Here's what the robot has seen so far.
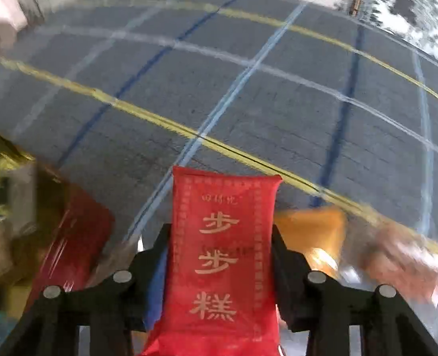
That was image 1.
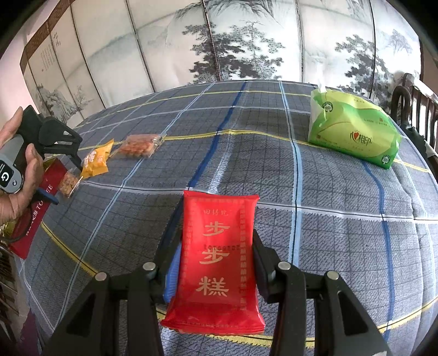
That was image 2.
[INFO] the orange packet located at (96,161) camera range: 0.224 m
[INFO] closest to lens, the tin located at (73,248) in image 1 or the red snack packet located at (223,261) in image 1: The red snack packet
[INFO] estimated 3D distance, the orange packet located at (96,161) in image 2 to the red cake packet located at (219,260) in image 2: 0.253 m
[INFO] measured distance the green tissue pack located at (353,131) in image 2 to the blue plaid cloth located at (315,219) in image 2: 0.121 m
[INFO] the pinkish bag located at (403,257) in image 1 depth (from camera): 0.125 m
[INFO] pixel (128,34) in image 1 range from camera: 0.285 m
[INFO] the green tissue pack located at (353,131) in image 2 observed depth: 0.137 m
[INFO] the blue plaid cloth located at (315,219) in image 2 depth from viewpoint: 0.123 m
